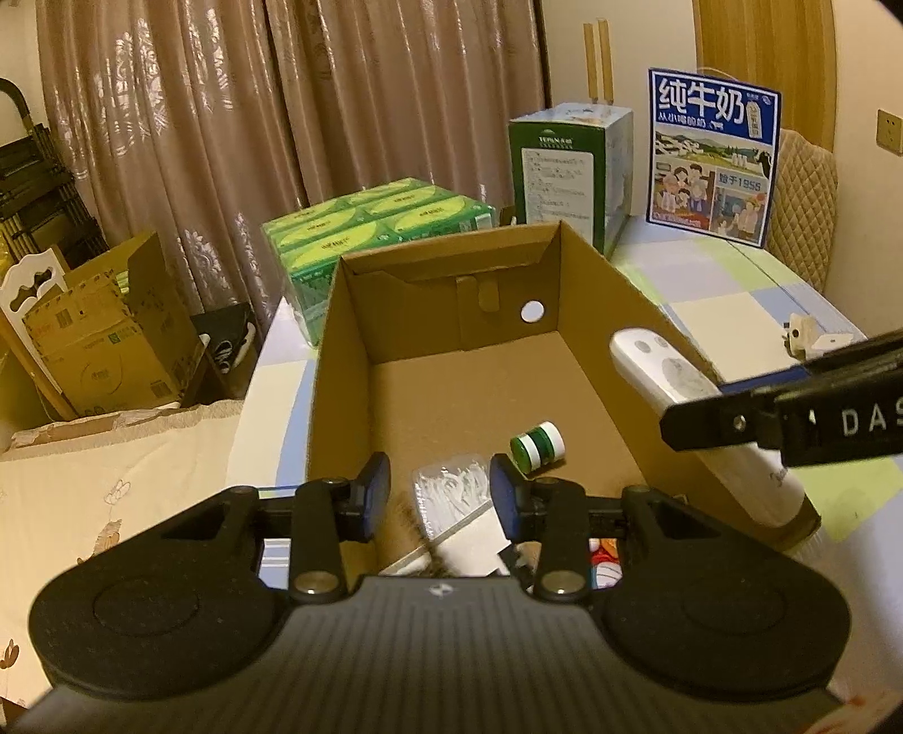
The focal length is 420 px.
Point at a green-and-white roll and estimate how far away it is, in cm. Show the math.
Location: (537, 446)
Endpoints: (528, 430), (546, 466)
Size in pixels = sqrt((546 - 528)**2 + (466 - 430)**2) = 40 px
True size ~ 3.0 cm
Distance from the camera = focal length * true size / size in pixels = 420 * 3.0 / 40 = 31.5 cm
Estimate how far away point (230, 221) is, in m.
1.382
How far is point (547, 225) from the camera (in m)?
0.365
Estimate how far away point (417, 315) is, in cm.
40.9
